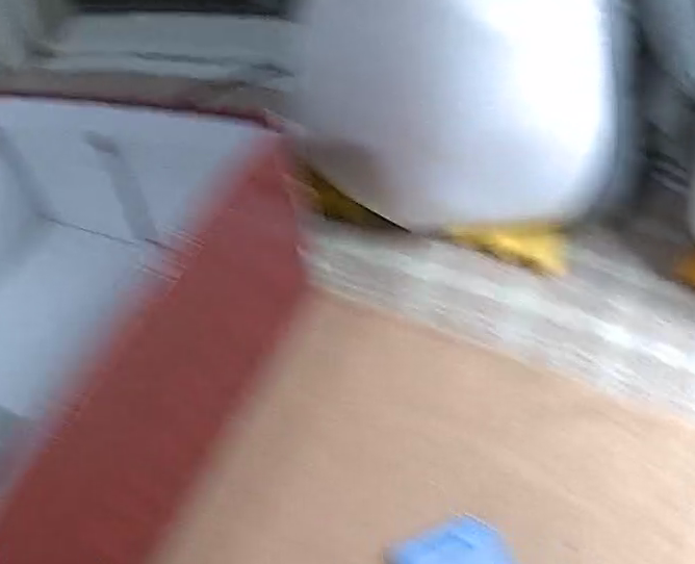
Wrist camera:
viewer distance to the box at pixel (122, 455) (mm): 186
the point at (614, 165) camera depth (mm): 277
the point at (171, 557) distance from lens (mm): 224
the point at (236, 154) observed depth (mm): 245
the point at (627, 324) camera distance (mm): 281
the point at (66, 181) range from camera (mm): 314
